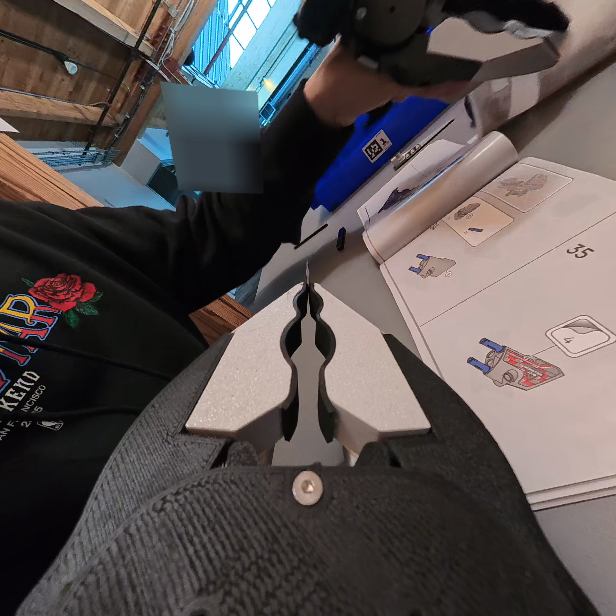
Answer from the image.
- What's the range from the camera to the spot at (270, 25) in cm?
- 468.6 centimetres.
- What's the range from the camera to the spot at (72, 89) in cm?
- 340.6 centimetres.
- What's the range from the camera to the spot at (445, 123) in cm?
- 35.7 centimetres.
